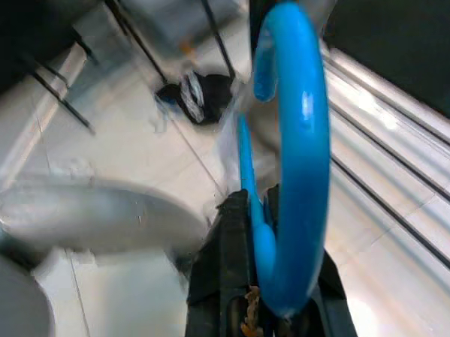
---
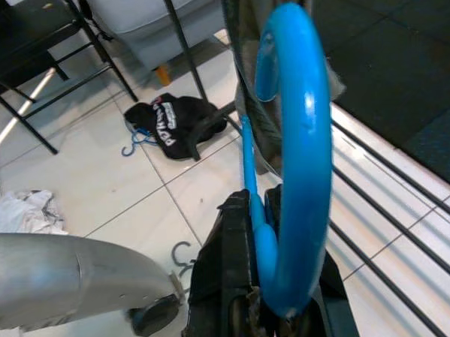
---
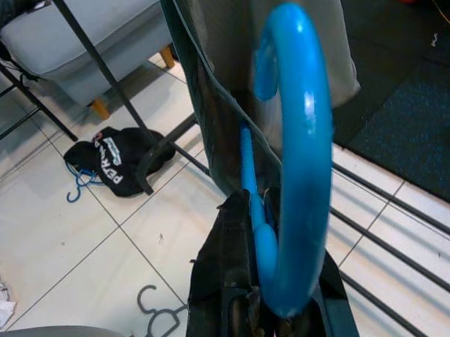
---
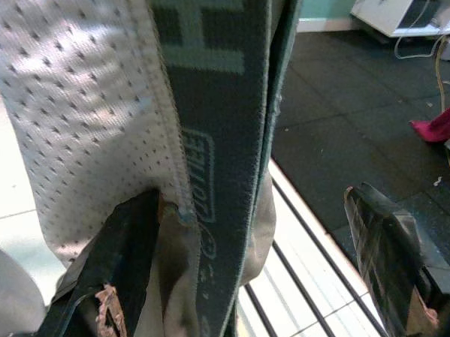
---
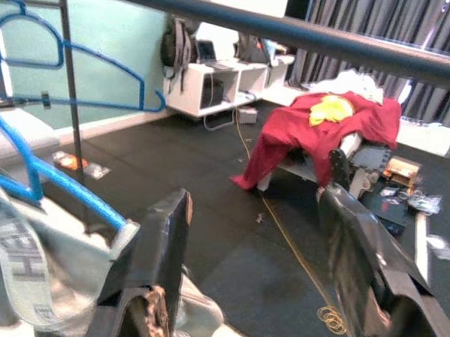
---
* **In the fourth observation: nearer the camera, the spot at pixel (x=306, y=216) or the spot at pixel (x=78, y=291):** The spot at pixel (x=78, y=291).
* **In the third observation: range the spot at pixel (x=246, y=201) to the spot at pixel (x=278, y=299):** 3cm.
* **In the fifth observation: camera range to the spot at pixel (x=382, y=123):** 140cm.
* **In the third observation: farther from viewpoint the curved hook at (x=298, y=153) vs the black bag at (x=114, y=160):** The black bag.
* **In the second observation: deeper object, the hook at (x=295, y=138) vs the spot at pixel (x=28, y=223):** The spot at pixel (x=28, y=223).
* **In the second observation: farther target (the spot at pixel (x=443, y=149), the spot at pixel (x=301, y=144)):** The spot at pixel (x=443, y=149).
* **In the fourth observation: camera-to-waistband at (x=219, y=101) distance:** 7cm.
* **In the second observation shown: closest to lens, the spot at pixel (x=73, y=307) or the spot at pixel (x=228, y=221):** The spot at pixel (x=228, y=221).
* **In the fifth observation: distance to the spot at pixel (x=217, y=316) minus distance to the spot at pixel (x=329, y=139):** -106cm.
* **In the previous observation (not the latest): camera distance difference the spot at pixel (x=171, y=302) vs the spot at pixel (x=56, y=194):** 2cm.
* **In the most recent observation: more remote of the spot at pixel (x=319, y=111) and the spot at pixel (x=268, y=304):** The spot at pixel (x=319, y=111).
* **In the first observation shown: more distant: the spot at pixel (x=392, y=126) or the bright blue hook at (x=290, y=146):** The spot at pixel (x=392, y=126).
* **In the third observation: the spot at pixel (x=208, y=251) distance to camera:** 7cm.
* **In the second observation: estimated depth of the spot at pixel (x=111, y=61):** 115cm.
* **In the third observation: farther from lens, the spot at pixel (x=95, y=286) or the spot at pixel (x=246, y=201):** The spot at pixel (x=95, y=286).
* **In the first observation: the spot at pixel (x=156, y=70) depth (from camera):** 128cm.
